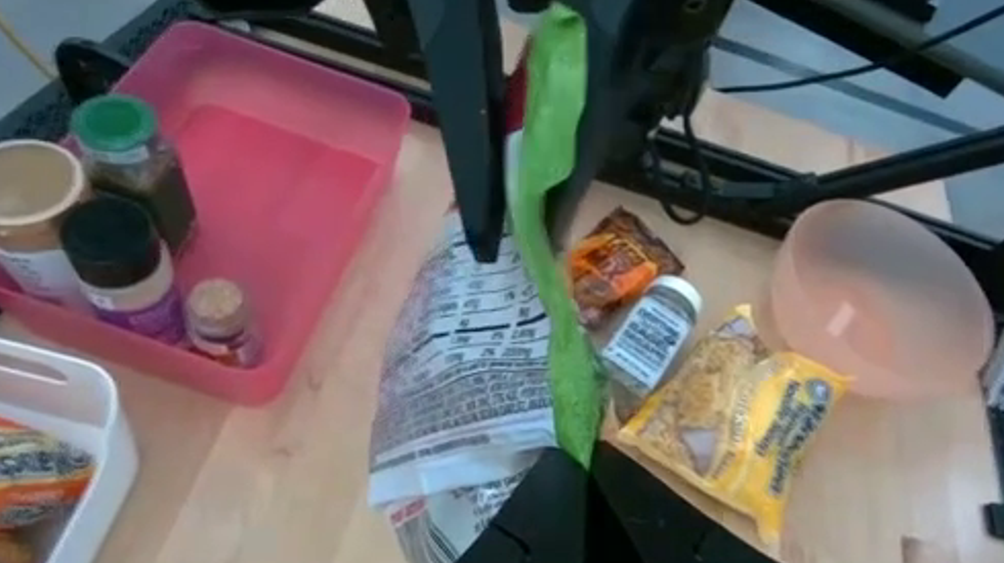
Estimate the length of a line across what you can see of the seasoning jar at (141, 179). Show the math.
Physical size: about 10.4 cm
Edge pixels: (96, 97), (180, 250)
Size in pixels = sqrt((180 - 96)^2 + (250 - 97)^2) = 175 px
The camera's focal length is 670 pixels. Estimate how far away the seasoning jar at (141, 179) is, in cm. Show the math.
Depth = focal length * physical size / size in pixels = 670 * 10.4 / 175 = 39.8 cm
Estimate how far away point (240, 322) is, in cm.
39.8
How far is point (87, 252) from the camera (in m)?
0.330
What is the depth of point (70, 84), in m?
0.518
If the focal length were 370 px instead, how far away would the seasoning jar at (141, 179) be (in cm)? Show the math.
Depth = focal length * physical size / size in pixels = 370 * 10.4 / 175 = 22.0 cm
